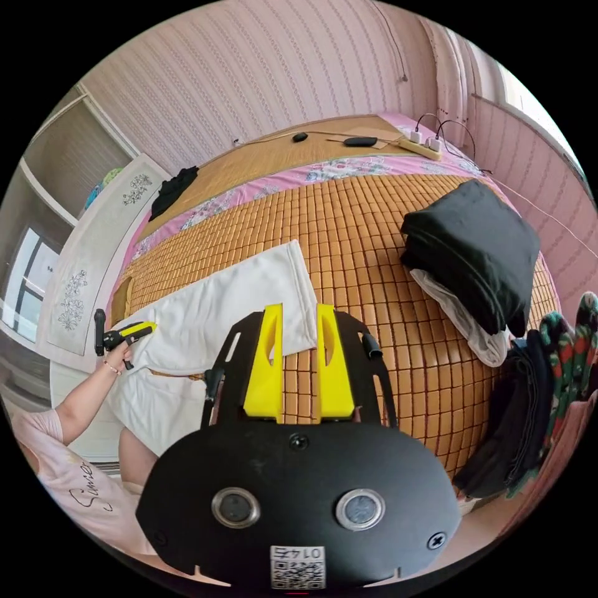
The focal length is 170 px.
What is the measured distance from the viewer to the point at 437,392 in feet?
0.67

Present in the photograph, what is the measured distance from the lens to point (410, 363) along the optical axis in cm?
23.6

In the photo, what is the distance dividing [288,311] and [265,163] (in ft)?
2.60

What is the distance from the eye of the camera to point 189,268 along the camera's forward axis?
0.50 meters

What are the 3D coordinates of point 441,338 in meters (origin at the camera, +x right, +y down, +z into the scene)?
(0.236, 0.055, 0.231)

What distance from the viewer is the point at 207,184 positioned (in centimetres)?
80.6

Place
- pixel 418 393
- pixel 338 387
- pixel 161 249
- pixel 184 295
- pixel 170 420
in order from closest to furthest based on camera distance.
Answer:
1. pixel 338 387
2. pixel 418 393
3. pixel 170 420
4. pixel 184 295
5. pixel 161 249

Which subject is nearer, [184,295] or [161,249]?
[184,295]

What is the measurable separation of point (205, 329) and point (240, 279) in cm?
14.4

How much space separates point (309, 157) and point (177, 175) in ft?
4.42

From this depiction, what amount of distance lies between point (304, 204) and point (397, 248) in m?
0.28

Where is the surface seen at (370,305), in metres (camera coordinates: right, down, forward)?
(0.125, 0.000, 0.291)

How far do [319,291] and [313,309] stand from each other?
43 millimetres

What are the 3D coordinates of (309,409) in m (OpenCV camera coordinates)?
(0.015, 0.170, 0.256)

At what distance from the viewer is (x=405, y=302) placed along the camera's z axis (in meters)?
0.27

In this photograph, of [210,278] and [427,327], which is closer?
[427,327]

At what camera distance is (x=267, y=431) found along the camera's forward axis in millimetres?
47

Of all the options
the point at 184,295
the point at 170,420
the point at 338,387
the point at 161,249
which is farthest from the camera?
the point at 161,249

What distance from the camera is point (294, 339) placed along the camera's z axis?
0.982 ft

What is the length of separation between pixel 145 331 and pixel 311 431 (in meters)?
0.60

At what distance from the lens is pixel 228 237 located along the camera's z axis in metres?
0.49

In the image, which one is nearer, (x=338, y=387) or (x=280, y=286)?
(x=338, y=387)

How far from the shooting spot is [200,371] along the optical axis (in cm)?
32.9
